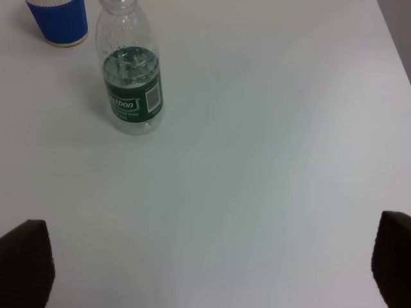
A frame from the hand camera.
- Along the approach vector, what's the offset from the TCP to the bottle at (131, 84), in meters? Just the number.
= 0.280
